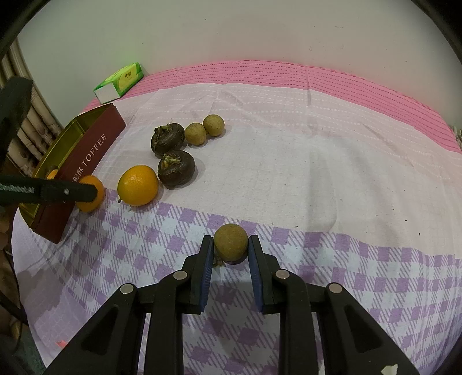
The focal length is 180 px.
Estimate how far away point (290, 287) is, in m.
0.067
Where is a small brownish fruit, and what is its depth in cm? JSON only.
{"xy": [195, 133], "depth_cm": 17.8}
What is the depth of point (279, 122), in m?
0.195
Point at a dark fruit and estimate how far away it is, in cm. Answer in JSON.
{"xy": [177, 166], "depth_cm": 15.3}
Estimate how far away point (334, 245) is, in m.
0.109
